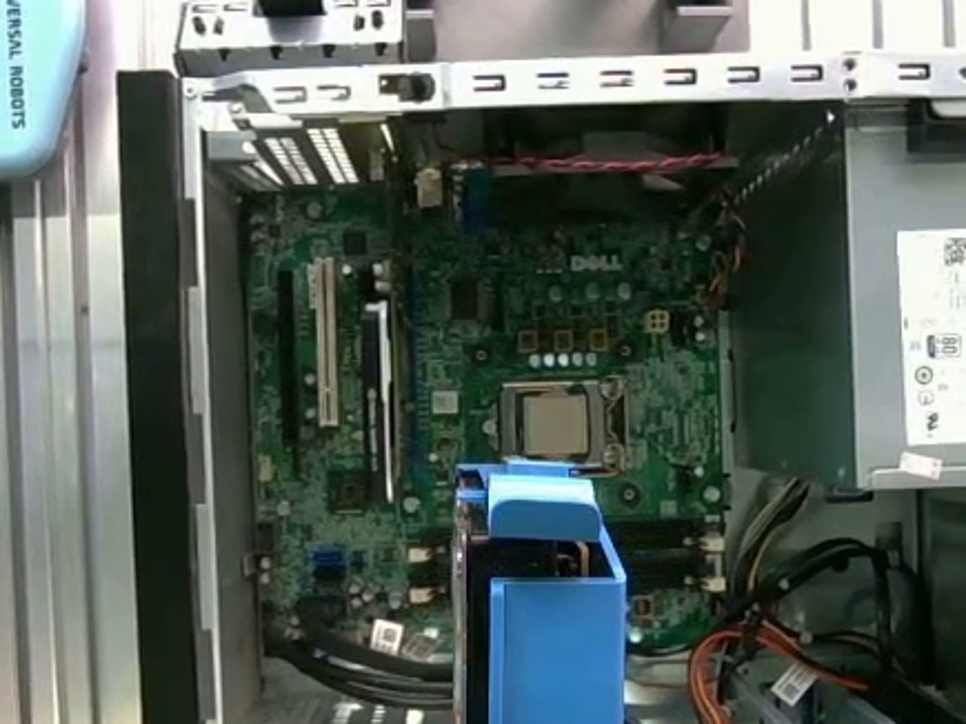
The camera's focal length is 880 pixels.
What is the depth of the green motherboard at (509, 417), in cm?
45.7
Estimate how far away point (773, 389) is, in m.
0.406
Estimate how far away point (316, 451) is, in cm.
45.6
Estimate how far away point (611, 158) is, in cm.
31.3
